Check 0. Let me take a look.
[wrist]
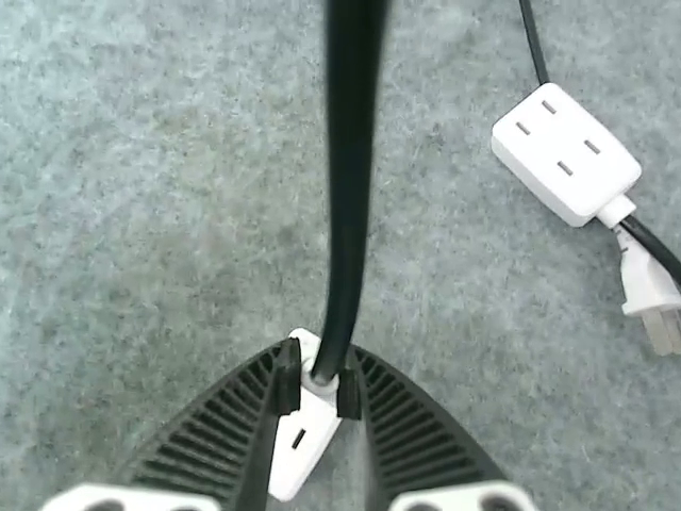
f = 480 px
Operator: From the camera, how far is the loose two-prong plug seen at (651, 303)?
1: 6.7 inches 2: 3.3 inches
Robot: 1
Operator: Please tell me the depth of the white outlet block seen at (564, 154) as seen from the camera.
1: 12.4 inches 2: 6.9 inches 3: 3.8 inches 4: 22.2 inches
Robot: 2
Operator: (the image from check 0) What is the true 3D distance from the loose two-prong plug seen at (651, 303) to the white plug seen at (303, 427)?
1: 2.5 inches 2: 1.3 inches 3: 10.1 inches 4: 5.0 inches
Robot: 4
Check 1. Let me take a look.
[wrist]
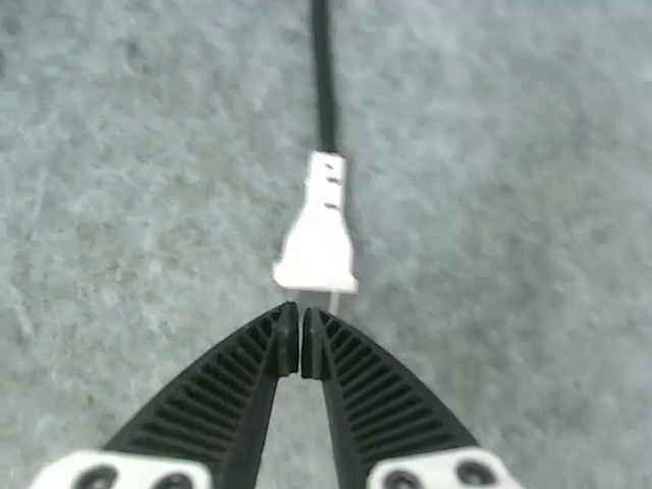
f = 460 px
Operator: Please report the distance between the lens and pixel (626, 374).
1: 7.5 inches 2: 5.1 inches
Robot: 1
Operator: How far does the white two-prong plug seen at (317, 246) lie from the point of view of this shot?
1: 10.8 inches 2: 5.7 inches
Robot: 2
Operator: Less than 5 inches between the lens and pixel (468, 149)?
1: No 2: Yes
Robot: 1
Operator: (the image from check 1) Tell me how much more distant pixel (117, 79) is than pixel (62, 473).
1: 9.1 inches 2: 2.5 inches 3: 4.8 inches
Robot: 2
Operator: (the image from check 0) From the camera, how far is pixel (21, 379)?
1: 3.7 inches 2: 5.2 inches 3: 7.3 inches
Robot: 3
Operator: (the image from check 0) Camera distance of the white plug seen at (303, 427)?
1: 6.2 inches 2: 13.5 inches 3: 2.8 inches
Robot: 1
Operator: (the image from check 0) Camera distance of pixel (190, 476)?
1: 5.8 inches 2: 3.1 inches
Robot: 2
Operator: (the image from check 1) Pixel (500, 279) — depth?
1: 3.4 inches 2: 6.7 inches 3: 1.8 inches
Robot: 2
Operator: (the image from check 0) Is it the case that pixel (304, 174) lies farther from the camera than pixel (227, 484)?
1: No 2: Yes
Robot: 2
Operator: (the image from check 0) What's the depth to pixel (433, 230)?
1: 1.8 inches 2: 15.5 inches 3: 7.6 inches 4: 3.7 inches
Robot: 3
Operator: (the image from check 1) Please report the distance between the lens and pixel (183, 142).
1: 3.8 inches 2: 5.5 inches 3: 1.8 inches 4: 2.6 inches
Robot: 2
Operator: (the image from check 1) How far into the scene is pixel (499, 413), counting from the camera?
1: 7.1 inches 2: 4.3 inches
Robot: 1
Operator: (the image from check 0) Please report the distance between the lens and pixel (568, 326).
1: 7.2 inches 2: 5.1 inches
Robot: 1
